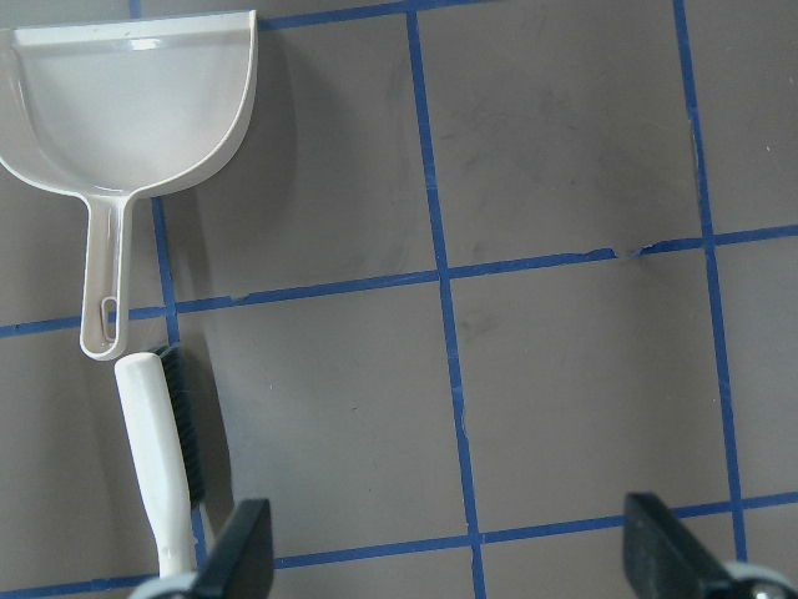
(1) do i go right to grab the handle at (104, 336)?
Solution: no
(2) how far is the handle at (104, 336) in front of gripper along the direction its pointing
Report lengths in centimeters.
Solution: approx. 30.2 centimeters
